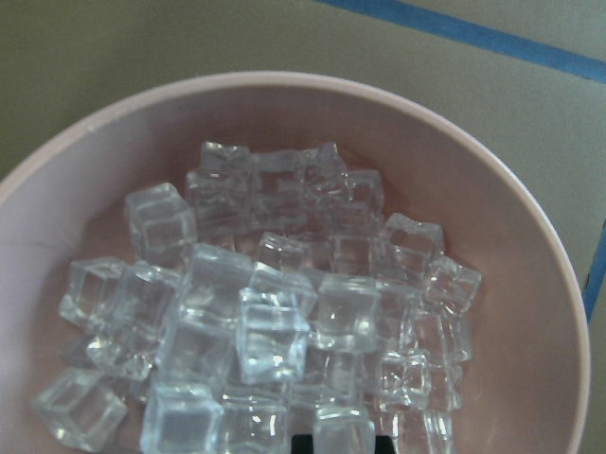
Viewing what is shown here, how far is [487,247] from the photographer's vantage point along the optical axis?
0.532 ft

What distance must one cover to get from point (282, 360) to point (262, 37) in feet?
0.47

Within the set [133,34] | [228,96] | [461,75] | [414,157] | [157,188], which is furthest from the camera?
[461,75]

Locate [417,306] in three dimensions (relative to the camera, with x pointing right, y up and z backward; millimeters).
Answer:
(47, -34, -181)

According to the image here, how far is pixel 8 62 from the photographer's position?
19.2 cm

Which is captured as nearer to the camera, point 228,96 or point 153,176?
point 228,96

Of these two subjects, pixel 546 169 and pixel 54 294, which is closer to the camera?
pixel 54 294

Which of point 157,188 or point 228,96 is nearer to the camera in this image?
point 228,96

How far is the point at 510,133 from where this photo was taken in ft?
0.74

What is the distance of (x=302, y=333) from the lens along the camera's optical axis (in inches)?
6.35

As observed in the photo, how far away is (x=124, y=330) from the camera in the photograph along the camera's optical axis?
0.16 metres

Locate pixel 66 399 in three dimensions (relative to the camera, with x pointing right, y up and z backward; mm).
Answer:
(-88, -65, -163)

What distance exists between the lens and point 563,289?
138 mm

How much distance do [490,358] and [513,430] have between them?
0.03 meters

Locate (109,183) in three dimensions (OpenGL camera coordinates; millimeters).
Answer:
(-66, 14, -149)

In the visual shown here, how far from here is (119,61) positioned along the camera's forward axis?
0.20 meters

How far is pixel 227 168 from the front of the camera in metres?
0.17

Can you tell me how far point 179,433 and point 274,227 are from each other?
82 mm

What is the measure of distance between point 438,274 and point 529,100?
4.51 inches

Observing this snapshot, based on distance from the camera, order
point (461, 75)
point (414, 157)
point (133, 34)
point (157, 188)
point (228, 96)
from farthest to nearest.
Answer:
point (461, 75)
point (133, 34)
point (157, 188)
point (414, 157)
point (228, 96)

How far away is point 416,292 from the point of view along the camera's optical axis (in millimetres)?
180

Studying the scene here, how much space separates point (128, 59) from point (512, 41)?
186mm

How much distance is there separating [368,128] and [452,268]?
0.07 meters
